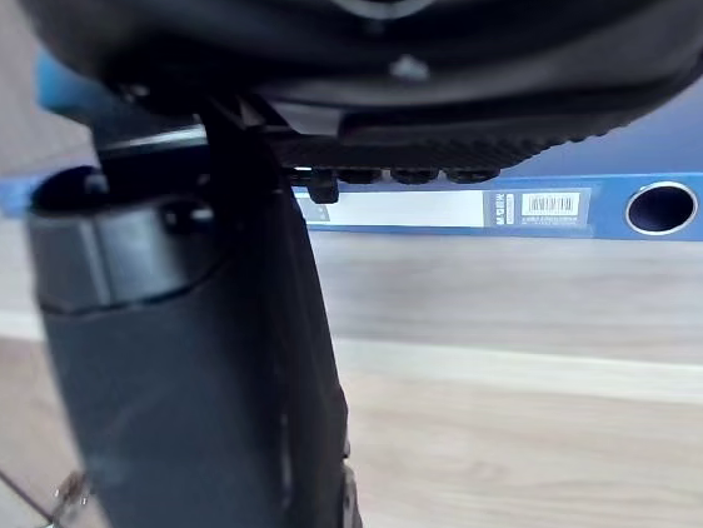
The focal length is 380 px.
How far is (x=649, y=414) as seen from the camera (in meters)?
0.13

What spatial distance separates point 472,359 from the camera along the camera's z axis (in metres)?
0.14

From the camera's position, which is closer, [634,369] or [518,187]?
[634,369]

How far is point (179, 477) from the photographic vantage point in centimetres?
5.9

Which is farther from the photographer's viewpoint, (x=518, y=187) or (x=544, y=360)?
(x=518, y=187)

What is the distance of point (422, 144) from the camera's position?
2.55 inches

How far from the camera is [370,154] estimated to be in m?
0.07

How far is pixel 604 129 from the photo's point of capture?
5.9cm

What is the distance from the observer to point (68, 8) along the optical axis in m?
0.05

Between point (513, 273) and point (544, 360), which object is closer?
point (544, 360)

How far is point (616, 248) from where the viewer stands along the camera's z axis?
0.17 metres

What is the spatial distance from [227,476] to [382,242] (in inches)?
6.21

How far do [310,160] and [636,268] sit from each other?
154 mm

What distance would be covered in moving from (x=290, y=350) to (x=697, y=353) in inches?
5.31

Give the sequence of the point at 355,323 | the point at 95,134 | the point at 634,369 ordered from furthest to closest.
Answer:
1. the point at 355,323
2. the point at 634,369
3. the point at 95,134

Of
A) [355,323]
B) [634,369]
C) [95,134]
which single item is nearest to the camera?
[95,134]

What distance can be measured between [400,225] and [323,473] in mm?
152

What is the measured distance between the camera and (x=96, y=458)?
57mm

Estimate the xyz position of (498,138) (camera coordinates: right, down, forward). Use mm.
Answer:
(24, -21, 61)

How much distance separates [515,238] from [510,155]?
0.13 metres

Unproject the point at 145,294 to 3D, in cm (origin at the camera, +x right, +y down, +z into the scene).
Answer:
(-2.7, 0.4, 5.1)

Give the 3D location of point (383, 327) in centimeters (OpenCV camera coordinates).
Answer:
(1.3, 2.6, 15.2)

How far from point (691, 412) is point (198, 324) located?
0.17 metres
